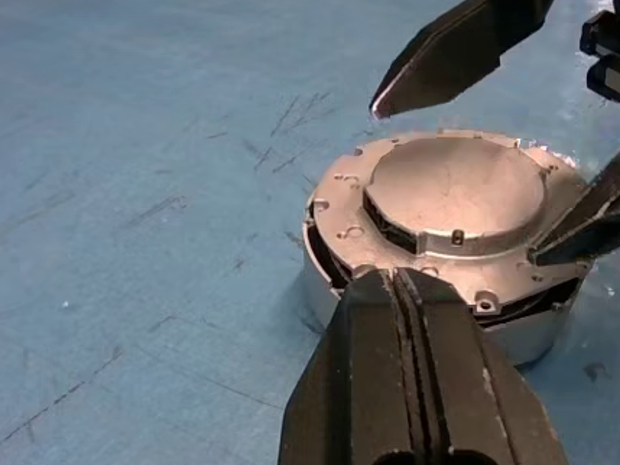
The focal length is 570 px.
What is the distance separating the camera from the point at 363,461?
0.059 meters

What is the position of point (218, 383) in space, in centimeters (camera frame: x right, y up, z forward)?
(-2.8, -4.7, 17.6)

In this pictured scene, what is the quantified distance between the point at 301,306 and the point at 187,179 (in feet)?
0.297

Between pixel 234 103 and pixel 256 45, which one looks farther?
pixel 256 45

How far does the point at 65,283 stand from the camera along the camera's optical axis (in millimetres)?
209

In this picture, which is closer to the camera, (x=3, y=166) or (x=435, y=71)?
(x=435, y=71)

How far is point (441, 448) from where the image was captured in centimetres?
6.2

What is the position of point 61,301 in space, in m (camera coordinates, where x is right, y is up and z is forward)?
(-0.086, -0.024, 0.202)

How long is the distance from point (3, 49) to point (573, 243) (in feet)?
1.192

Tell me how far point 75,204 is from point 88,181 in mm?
16

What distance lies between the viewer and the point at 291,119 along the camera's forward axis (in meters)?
0.297

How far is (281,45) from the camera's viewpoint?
368 millimetres

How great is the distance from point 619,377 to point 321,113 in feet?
0.628

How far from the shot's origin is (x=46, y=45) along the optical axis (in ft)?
1.214

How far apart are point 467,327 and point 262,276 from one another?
14.0 cm

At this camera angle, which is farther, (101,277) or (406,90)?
(101,277)

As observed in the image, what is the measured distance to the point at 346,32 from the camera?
386 mm

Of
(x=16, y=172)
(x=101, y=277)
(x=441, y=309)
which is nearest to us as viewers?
(x=441, y=309)

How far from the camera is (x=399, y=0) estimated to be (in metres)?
0.435

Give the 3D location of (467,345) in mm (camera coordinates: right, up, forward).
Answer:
(21, -15, 73)

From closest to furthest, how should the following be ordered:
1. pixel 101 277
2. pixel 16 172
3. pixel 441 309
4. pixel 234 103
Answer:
pixel 441 309, pixel 101 277, pixel 16 172, pixel 234 103

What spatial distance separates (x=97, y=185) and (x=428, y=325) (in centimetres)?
21.2

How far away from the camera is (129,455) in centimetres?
15.7
